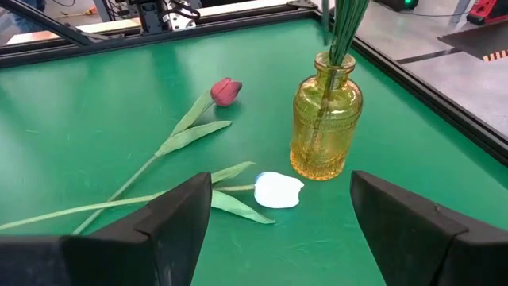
Prompt: If you edit the photo so the yellow vase and the rosebud trade places, would the yellow vase then be on the left or right of the rosebud?
Response: Left.

Prompt: Ranked by vertical place in the image, with rank 1 nearest the top edge, which of the rosebud or the white bud has the higher-numbered rank?
Response: The white bud.

Prompt: Would a depth camera at this viewpoint give the rosebud a greater depth reading than the yellow vase?
Response: Yes.

Prompt: Suppose the lens is sharp at the distance of the rosebud. Is the yellow vase blurry from being behind the focus or in front of the focus?
Response: In front of the focus.

Prompt: Which way, right or left, should the view swing so the shot moves off the rosebud and onto the yellow vase?
Response: Right.

